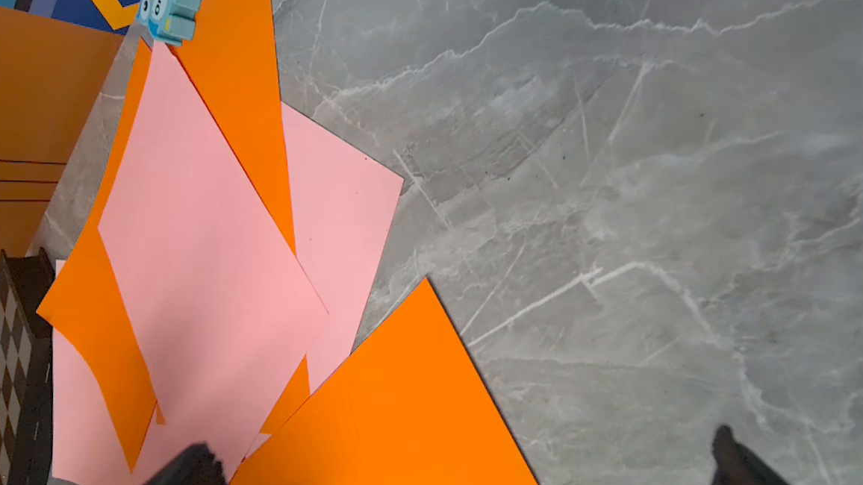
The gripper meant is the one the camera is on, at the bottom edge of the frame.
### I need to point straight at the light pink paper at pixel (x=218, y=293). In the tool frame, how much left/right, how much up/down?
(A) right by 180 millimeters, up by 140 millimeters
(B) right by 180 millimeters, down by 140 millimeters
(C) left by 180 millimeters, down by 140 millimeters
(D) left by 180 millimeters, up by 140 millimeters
C

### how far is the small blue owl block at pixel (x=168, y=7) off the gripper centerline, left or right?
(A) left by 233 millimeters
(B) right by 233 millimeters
A

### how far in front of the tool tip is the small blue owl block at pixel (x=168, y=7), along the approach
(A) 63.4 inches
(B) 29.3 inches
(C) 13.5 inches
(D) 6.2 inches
C

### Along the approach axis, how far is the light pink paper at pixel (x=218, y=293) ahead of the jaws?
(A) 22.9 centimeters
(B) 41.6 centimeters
A

